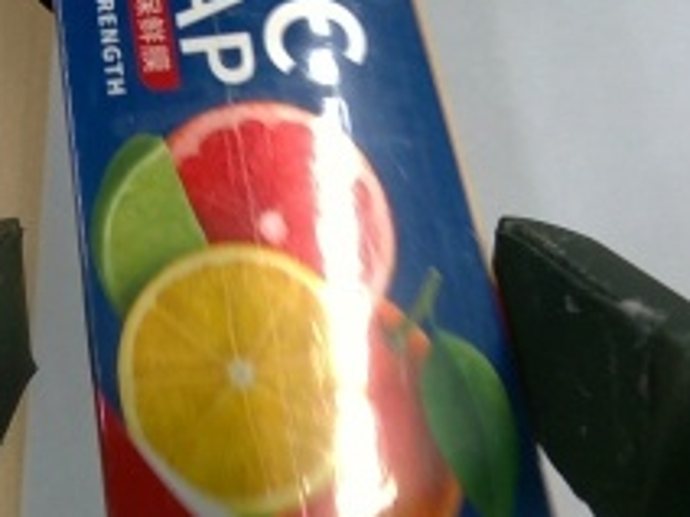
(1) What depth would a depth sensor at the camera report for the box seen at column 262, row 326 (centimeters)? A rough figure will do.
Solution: It's roughly 9 centimetres from the lens.
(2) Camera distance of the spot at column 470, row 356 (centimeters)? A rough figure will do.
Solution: It's about 8 centimetres away.
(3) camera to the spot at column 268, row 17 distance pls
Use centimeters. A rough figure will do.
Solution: The spot at column 268, row 17 sits about 10 centimetres away.
